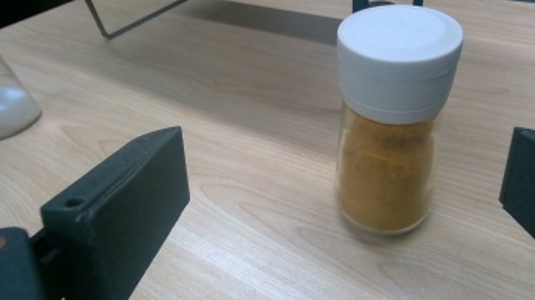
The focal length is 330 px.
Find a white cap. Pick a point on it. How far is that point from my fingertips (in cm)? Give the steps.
Where the fingertips would meet: at (339, 142), depth: about 11.2 cm
White cap: at (399, 40), depth: about 17.5 cm
Ahead = object depth - fingertip depth = 17.5 - 11.2 = 6.3 cm
Right of the fingertips: about 3.6 cm
Down from the fingertips: about -4.9 cm
Distance = sqrt(ahead^2 + right^2 + down^2) = sqrt(6.3^2 + 3.6^2 + (-4.9)^2) = 8.8 cm
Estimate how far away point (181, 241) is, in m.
0.28
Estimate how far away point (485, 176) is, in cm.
30.6
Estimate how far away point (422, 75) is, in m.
0.17
